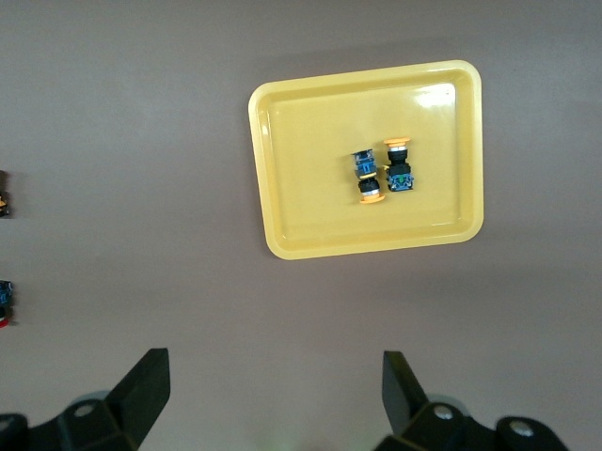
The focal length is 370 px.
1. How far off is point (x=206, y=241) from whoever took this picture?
~0.596 m
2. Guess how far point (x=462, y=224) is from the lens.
~0.568 m
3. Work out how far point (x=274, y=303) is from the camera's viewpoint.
~0.615 m
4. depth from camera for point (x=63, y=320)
~0.631 m
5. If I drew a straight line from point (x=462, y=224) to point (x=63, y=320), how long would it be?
~0.693 m
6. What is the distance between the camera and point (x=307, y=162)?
~0.566 m
